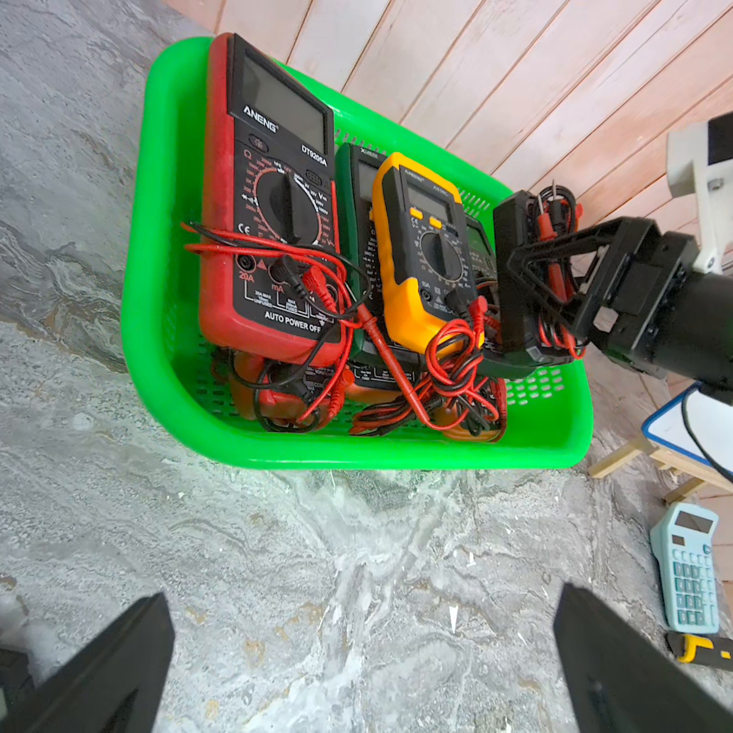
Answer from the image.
Operator question: is the basket located at (x=142, y=253) to the gripper's left in this view? Answer: yes
left/right distance from the fingertips to the yellow meter located at (x=421, y=253)
(Unit: centimetres) Roughly is fine. Answer: right: 4
How far does the TCP still need to travel forward to reach the level of the basket located at (x=142, y=253) (centimetres)? Roughly is fine. Answer: 14
